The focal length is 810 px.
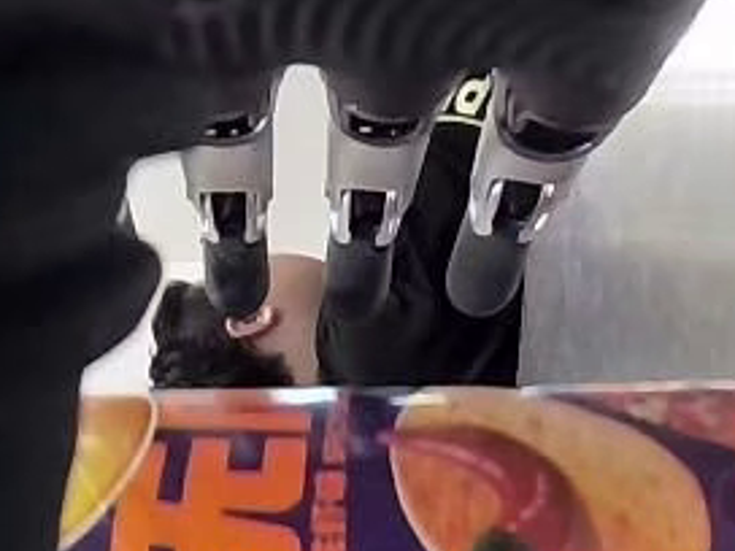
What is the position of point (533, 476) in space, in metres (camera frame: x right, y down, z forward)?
(0.021, 0.025, 0.103)

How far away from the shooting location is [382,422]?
0.348 feet

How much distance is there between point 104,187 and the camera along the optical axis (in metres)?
0.06

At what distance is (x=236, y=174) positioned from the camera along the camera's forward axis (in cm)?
17.1

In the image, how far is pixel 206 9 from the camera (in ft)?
0.23

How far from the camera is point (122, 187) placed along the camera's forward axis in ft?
0.20

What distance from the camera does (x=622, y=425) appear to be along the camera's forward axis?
10.8 centimetres

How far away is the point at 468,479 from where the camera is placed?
102 millimetres

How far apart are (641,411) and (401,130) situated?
2.87 inches

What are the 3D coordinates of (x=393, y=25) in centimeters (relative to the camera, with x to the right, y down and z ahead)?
(0.2, -2.2, 8.3)

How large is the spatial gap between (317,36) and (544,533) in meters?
0.06

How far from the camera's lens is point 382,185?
0.18m

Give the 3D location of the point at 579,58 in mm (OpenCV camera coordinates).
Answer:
(22, -22, 98)

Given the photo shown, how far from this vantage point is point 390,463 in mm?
103
